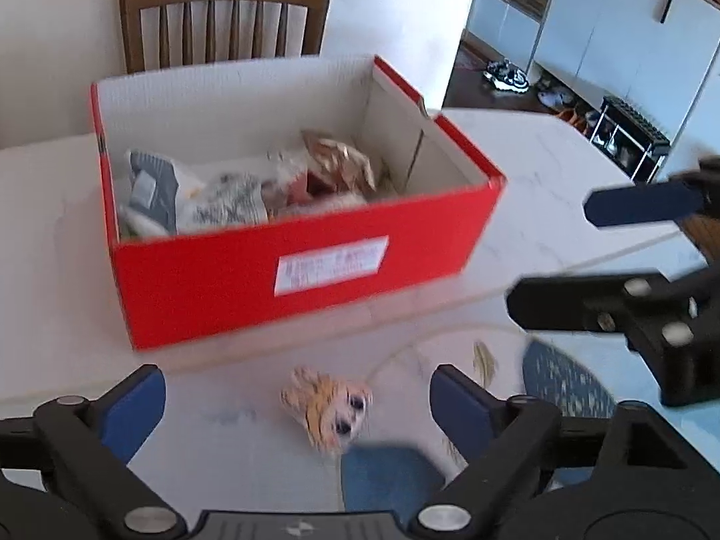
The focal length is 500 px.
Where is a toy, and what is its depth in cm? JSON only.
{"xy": [328, 406], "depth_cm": 29.2}
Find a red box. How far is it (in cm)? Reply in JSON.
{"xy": [183, 288], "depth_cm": 29.6}
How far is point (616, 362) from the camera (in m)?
0.36
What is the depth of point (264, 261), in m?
0.30
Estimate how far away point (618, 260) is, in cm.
46.1
